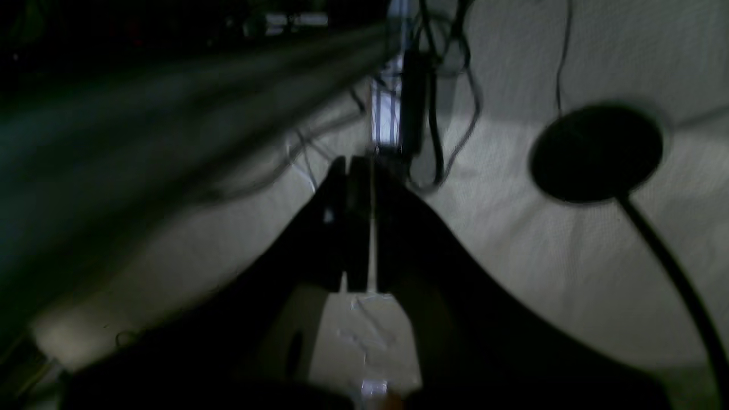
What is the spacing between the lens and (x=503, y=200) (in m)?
0.386

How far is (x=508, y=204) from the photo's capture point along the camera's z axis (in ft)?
1.270

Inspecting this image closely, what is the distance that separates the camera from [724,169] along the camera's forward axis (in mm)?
310
